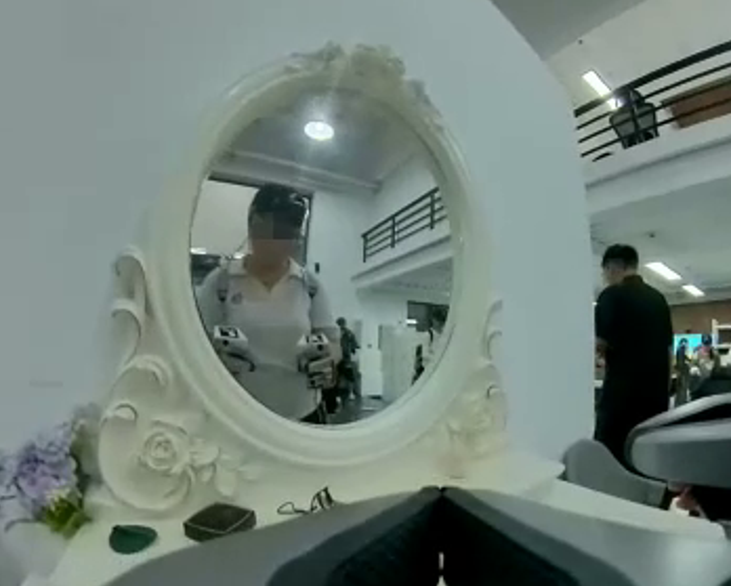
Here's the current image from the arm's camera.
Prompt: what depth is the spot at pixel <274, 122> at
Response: Approx. 18.7 inches.

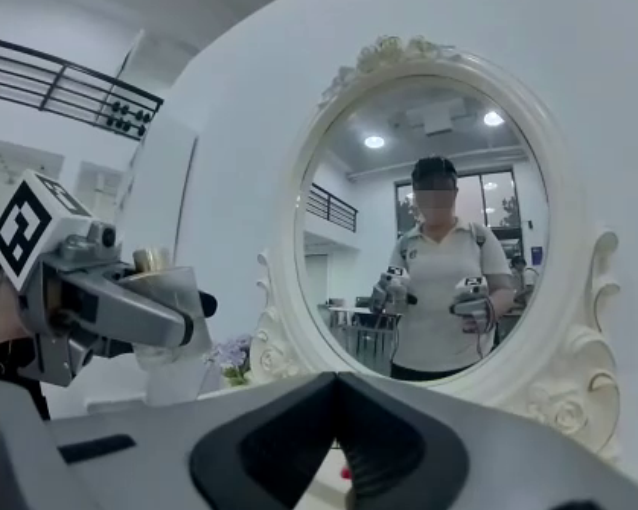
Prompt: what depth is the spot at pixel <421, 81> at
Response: Approx. 14.2 inches.

